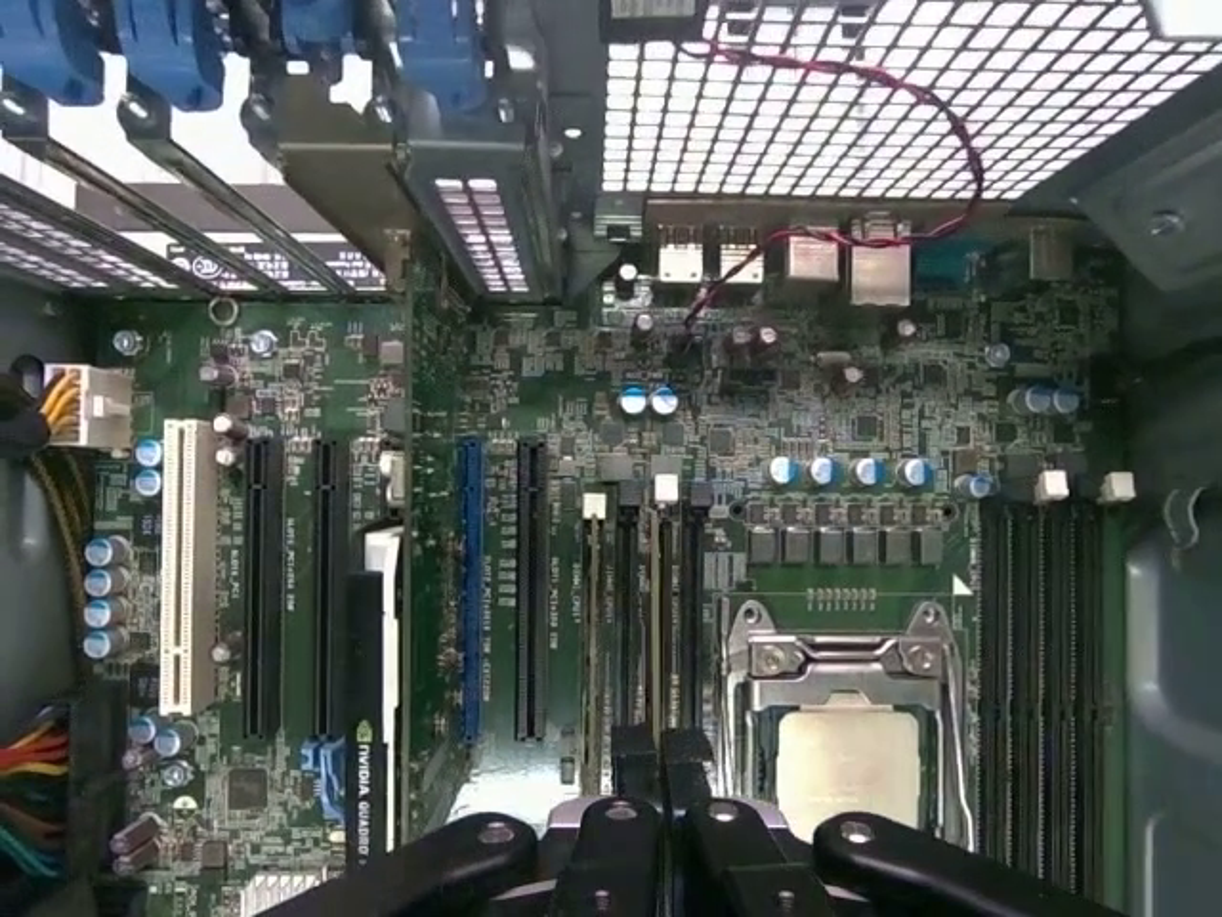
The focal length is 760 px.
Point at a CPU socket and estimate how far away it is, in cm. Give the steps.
Position in the image: (842, 738)
Opposite edges: (722, 724), (963, 724)
Apparent size = 963 − 722 = 241 px
Actual size ≈ 7.4 cm
Distance = focal length × actual size ÷ apparent size = 760 × 7.4 ÷ 241 = 23.3 cm
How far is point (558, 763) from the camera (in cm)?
23.1
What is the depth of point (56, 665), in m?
0.218
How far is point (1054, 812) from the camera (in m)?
0.232
